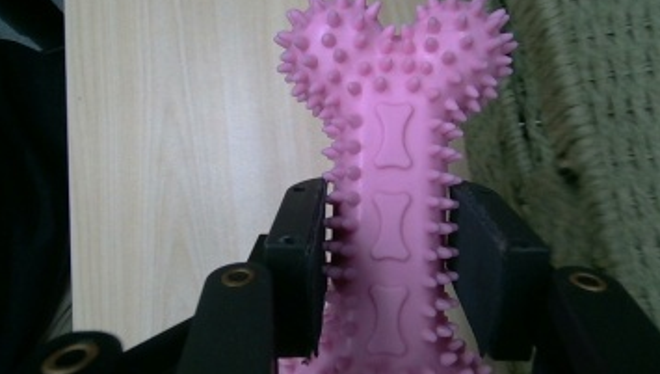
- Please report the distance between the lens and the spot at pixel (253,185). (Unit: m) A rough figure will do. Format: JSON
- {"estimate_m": 0.24}
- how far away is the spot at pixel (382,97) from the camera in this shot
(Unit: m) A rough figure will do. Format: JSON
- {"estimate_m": 0.08}
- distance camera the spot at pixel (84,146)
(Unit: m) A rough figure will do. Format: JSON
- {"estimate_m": 0.26}
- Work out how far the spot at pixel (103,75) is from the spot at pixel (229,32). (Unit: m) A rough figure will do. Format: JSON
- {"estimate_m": 0.09}
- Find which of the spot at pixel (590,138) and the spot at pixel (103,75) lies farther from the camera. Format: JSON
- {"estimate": "spot at pixel (103,75)"}
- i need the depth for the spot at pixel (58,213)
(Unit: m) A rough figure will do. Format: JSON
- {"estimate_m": 0.33}
